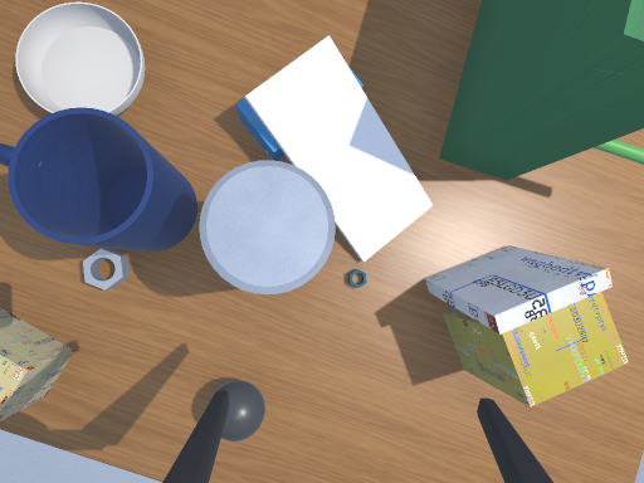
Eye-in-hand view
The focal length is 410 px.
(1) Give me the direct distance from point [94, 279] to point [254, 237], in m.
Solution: 0.16
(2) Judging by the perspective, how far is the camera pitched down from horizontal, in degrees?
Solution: 83
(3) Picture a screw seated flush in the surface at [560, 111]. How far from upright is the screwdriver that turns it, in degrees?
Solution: 90
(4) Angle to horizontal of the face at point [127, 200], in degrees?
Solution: 0
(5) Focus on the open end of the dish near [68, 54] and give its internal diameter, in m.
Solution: 0.08
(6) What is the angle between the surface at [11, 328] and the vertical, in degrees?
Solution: 0
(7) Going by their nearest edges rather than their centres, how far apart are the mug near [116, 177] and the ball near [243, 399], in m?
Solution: 0.11
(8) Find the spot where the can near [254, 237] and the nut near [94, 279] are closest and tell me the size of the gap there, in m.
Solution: 0.07
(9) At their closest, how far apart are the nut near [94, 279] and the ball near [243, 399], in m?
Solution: 0.10
